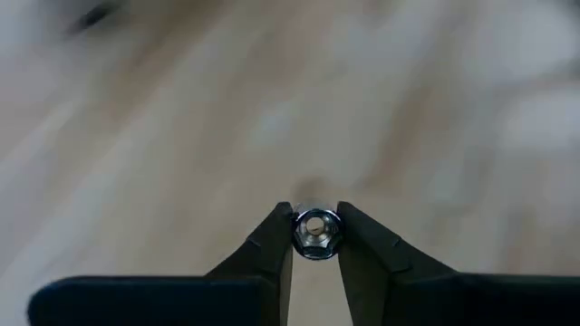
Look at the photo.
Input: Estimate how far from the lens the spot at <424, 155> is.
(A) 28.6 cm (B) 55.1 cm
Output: (A) 28.6 cm
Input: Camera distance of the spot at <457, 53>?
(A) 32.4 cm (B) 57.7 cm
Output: (A) 32.4 cm
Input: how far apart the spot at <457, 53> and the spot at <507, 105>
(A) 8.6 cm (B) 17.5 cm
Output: (A) 8.6 cm
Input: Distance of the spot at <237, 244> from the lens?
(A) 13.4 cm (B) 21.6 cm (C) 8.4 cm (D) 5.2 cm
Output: (B) 21.6 cm
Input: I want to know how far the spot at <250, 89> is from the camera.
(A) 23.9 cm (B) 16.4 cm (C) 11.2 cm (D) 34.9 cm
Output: (A) 23.9 cm
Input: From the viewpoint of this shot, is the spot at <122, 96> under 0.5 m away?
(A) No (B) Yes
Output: (B) Yes
